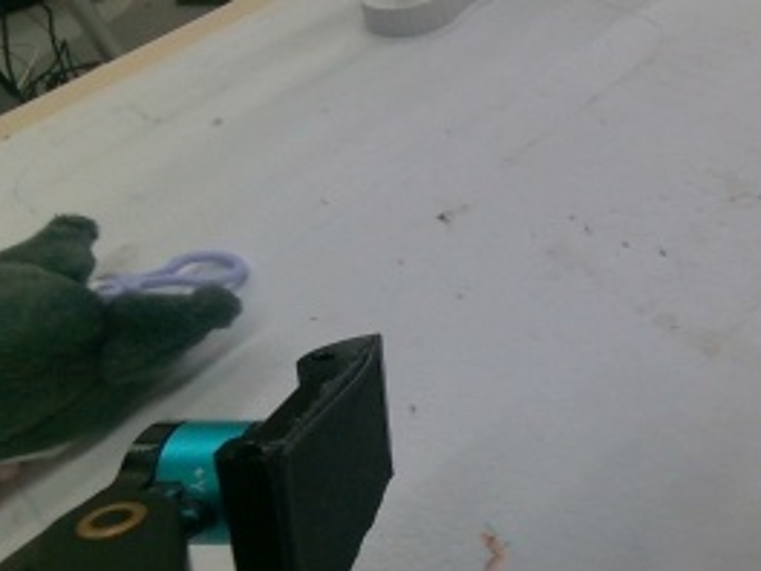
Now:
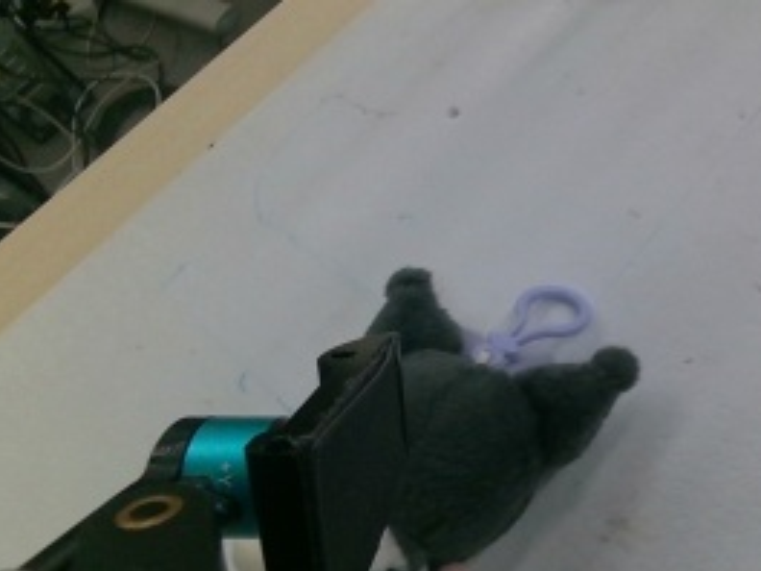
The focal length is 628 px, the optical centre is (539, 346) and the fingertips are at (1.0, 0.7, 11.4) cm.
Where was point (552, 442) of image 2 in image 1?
[106, 352]
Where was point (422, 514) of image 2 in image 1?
out of view
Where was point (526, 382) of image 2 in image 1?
[111, 302]
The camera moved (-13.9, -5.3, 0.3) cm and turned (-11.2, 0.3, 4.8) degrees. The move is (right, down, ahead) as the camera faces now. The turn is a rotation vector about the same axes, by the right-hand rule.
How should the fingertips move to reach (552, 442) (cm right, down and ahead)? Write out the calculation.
Same point in image 1: (106, 352)
Lens distortion: small
Corrected for the turn = (106, 352) rotated by (11.2, -0.3, -4.8) degrees = (93, 265)
Parallax in x = 93 - 552 = -459 px
Pixels from centre = 93 - 539 = -446 px
Depth = (focal length * move right - pixels from centre * move ahead) / parallax = (628 * (-13.9) - (-446) * 0.3) / (-459) = (-8729.2 - (-133.8)) / (-459) = -8595.4 / (-459) = 18.7 cm
Right of the camera = (x - centre x) * depth / focal length = (552 - 539) * 18.7 / 628 = 0.4 cm
Down from the camera = (y - centre y) * depth / focal length = (442 - 346) * 18.7 / 628 = 2.9 cm
Offset = (right, down, depth) - fingertips = (0.4, 2.9, 18.7) - (1.0, 0.7, 11.4) = (-0.6, 2.2, 7.3) cm
Is that point where the fingertips would close? no
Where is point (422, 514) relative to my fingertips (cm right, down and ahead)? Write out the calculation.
Same point in image 1: out of view, so can't triangulate
Depth by eye: about 16.1 cm
Right of the camera = (x - centre x) * depth / focal length = (422 - 539) * 16.1 / 628 = -3.0 cm
Down from the camera = (y - centre y) * depth / focal length = (514 - 346) * 16.1 / 628 = 4.3 cm
Offset = (right, down, depth) - fingertips = (-3.0, 4.3, 16.1) - (1.0, 0.7, 11.4) = (-4.0, 3.6, 4.7) cm
Is that point where the fingertips would close? no
